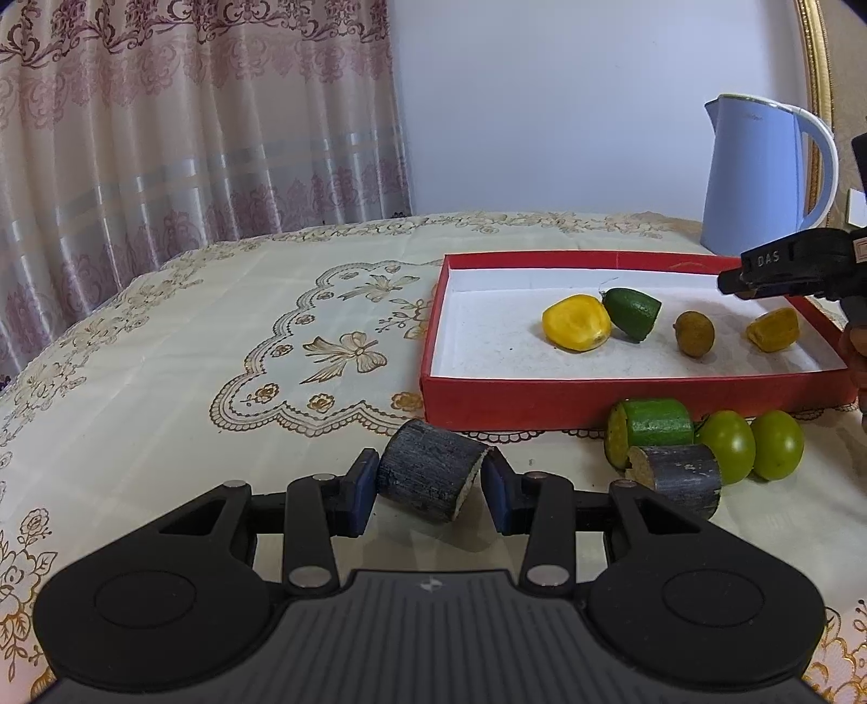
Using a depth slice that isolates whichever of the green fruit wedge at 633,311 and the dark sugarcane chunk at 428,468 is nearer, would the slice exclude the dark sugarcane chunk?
no
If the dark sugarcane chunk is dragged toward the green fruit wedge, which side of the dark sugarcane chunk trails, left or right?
left
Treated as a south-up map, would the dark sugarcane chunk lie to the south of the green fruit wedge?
no
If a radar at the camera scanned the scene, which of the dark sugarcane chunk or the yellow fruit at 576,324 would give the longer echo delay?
the yellow fruit
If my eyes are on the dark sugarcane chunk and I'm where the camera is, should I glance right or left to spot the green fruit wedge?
right
